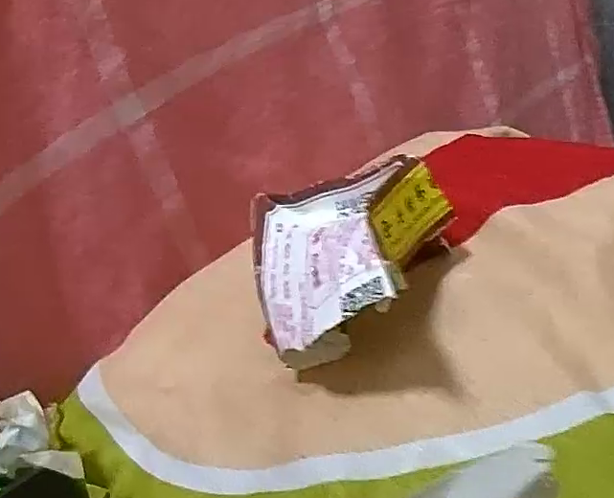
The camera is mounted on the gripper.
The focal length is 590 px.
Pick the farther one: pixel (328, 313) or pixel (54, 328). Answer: pixel (54, 328)
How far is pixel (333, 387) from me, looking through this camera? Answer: 14.5 centimetres
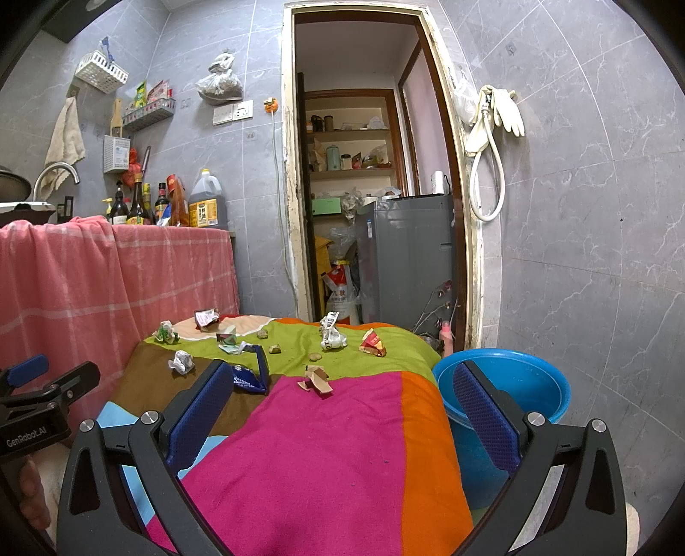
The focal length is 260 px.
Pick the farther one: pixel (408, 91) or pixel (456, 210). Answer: pixel (408, 91)
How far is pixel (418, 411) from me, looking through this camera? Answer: 26.6 centimetres
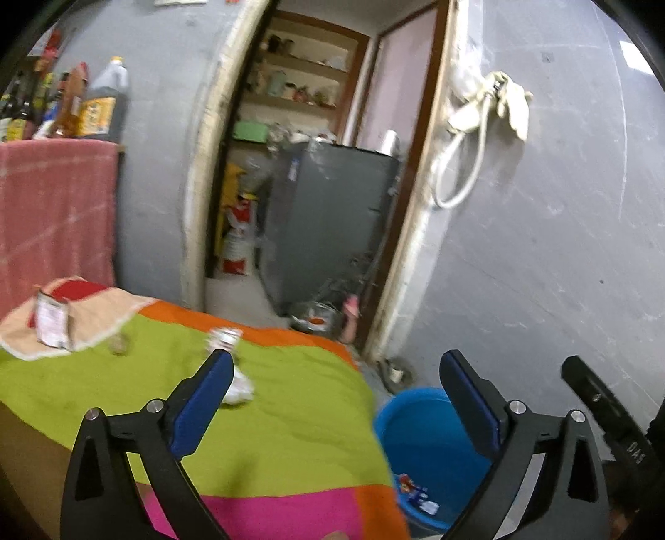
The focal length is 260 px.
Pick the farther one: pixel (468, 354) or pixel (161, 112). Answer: pixel (468, 354)
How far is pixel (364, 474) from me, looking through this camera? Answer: 18.1 centimetres
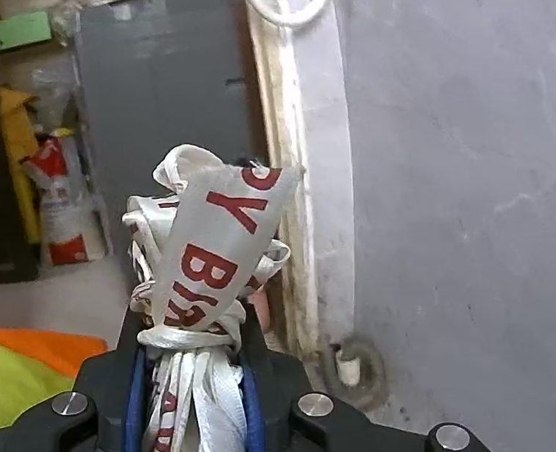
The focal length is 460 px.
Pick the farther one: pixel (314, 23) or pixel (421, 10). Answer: pixel (314, 23)
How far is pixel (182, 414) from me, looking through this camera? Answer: 8.4 centimetres
